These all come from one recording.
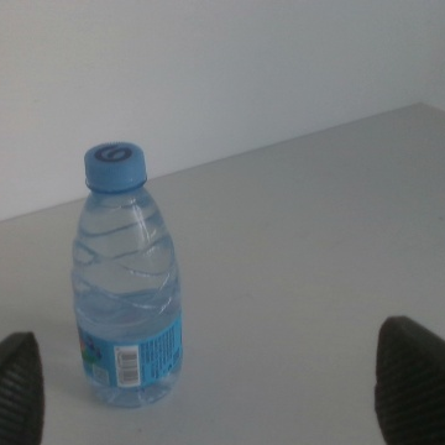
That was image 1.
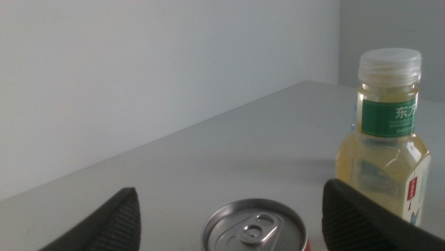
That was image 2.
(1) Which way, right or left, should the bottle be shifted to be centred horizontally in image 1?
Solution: right
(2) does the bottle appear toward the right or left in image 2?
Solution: right
